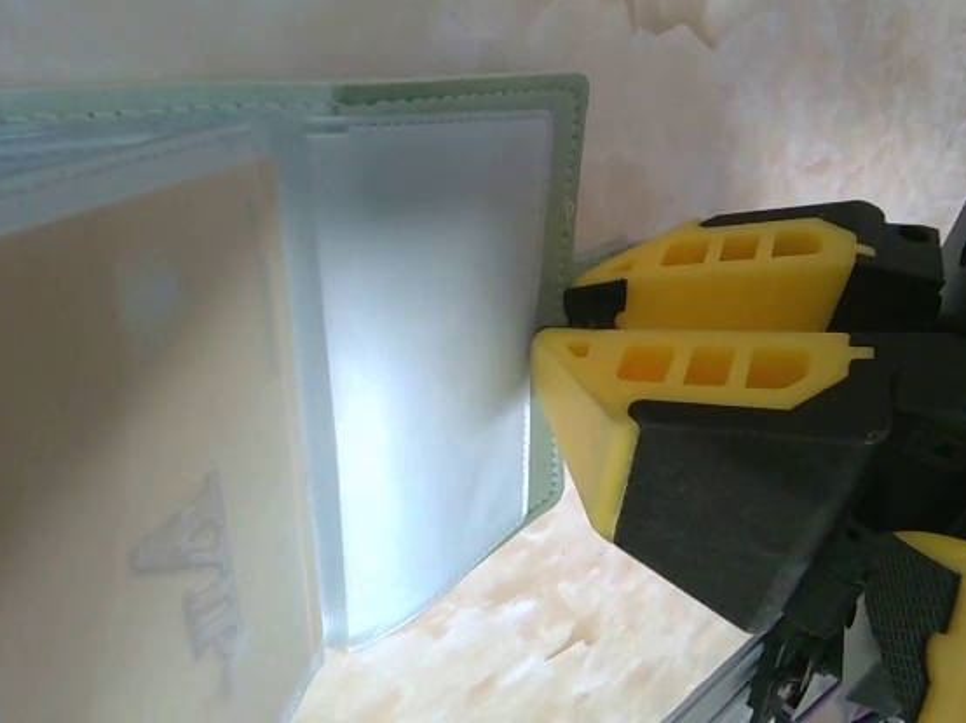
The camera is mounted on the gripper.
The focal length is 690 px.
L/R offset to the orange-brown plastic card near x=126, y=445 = left by 5.5 centimetres
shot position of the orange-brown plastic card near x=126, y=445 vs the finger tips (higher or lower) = higher
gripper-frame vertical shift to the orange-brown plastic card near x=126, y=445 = up by 1.6 centimetres
